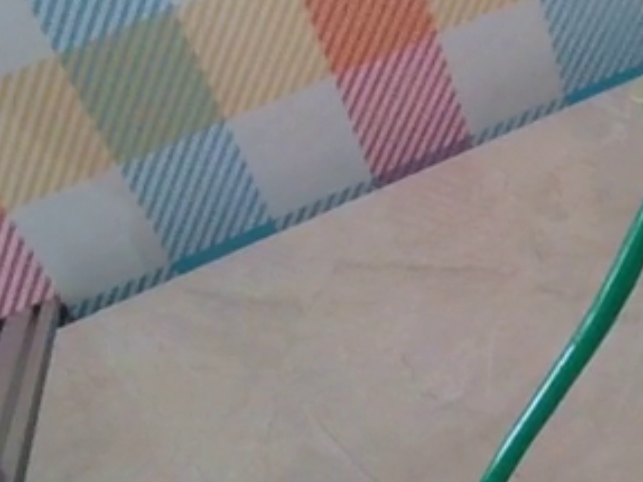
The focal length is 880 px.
Between the spot at [106, 93] and the spot at [440, 379], the one that comes first in depth is the spot at [440, 379].
The spot at [505, 198] sits 22 inches from the camera.
The spot at [449, 366] has a depth from the camera of 17 inches.
From the viewpoint of this photo, the spot at [592, 427] is 14 inches away.
The range from the camera to the spot at [204, 303] is 24 inches.
The estimated depth of the spot at [552, 133] from the camera is 25 inches.
